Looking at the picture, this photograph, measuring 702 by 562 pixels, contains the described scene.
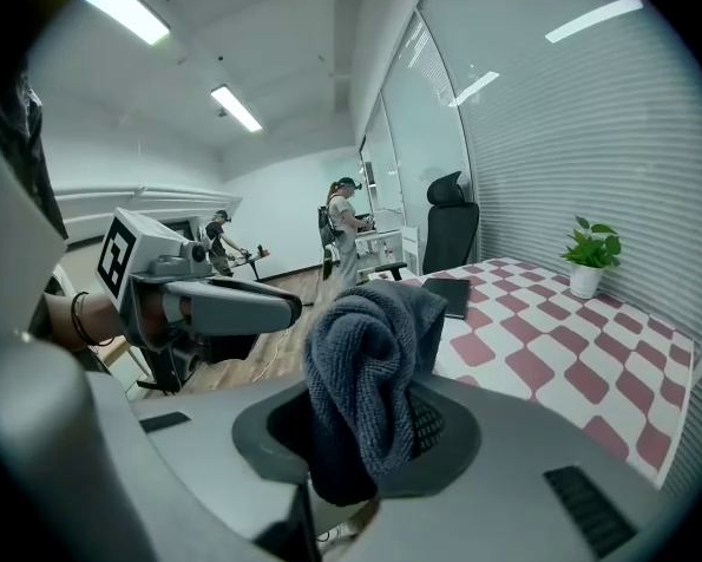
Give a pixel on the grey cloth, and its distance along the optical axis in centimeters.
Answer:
(373, 353), 8.0 centimeters

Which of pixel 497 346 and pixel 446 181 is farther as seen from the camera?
pixel 446 181

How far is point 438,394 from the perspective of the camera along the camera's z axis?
0.065 m

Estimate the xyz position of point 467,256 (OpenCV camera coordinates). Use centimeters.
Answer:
(58.2, -11.9, 78.4)

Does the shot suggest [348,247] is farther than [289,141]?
No

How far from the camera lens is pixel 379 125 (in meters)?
1.814

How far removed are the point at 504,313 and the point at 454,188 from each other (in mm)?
688

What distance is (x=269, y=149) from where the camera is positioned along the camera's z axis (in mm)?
3009

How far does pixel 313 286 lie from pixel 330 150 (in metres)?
2.762

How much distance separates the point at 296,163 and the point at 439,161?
10.485 feet

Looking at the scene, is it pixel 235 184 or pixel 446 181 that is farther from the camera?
pixel 235 184

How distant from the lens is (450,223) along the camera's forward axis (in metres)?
0.907

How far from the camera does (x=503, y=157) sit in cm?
53.3

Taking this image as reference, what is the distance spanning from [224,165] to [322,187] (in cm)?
229.6

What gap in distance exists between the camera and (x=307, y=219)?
356.1 centimetres

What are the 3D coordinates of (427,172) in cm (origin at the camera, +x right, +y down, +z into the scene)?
(59.0, -83.8, 118.1)

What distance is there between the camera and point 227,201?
10.127 feet

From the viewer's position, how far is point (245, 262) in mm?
2797
